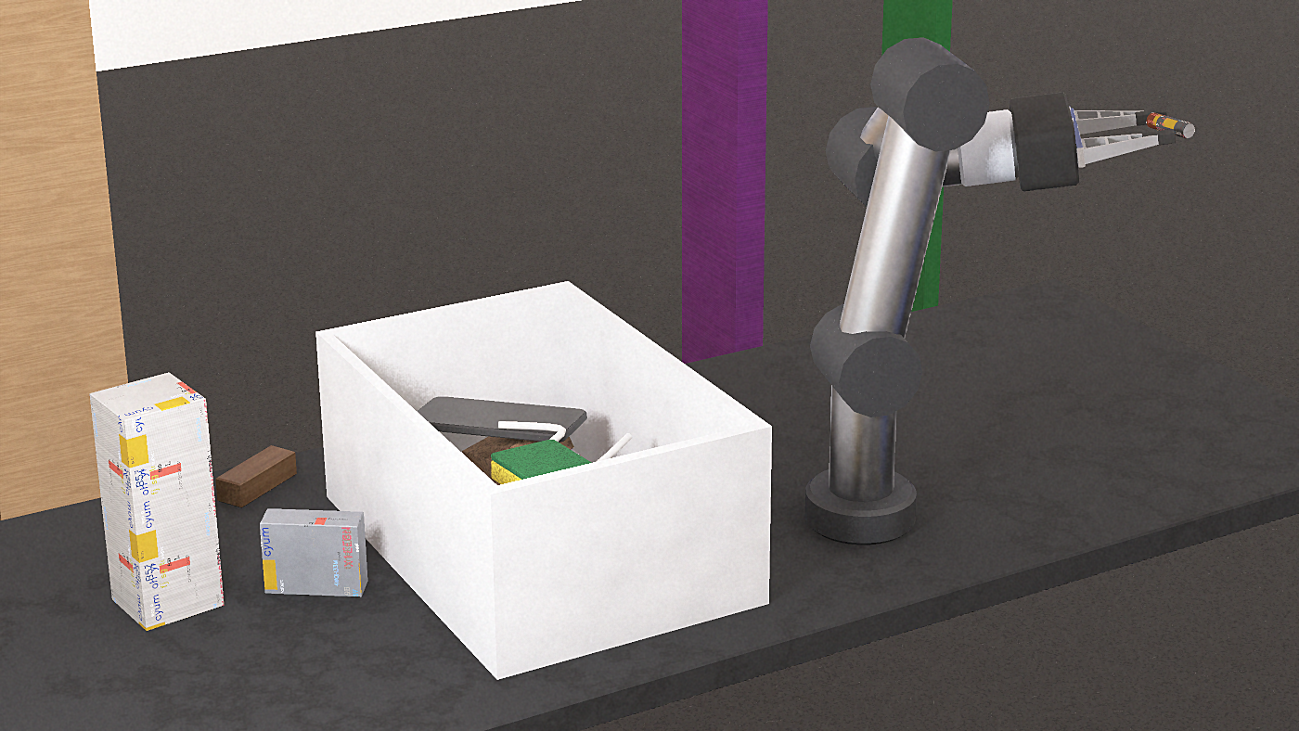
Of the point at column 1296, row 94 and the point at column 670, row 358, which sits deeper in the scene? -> point at column 1296, row 94
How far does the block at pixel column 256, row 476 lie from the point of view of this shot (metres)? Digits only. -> 2.23
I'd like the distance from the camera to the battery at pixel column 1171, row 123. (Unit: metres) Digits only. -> 2.09
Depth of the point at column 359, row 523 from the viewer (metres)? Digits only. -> 2.04
